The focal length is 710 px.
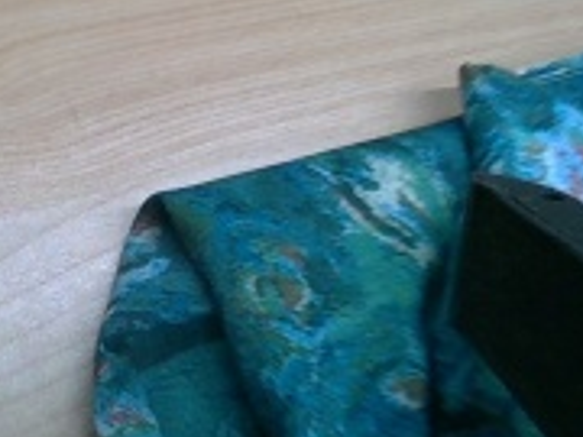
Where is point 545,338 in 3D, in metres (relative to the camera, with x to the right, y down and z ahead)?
(0.029, 0.014, 0.092)

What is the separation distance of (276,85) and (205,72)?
0.068 ft

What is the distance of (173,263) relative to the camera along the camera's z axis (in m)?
0.150

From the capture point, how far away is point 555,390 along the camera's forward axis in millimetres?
90

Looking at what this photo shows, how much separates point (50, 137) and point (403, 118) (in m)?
0.102

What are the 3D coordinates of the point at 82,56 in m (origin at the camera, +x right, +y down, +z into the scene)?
(-0.055, -0.043, 0.179)

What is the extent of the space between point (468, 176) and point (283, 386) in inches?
3.22

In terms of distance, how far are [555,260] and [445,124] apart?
114 millimetres

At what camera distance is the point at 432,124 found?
199mm

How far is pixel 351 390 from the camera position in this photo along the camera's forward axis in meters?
0.144

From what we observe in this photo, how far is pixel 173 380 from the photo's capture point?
0.466 ft

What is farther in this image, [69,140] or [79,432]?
[69,140]

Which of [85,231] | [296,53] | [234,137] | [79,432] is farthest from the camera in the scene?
[296,53]

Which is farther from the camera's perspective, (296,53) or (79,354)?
(296,53)

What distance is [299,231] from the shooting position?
159mm

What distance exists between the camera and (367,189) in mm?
172

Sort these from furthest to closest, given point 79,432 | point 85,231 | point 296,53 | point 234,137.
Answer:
point 296,53 → point 234,137 → point 85,231 → point 79,432

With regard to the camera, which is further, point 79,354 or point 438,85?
point 438,85

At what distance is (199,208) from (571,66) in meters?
0.135

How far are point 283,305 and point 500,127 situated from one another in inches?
3.20

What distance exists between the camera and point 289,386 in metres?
0.138

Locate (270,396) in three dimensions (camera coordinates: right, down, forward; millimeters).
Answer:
(-5, 34, 137)

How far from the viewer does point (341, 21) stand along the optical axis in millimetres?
225
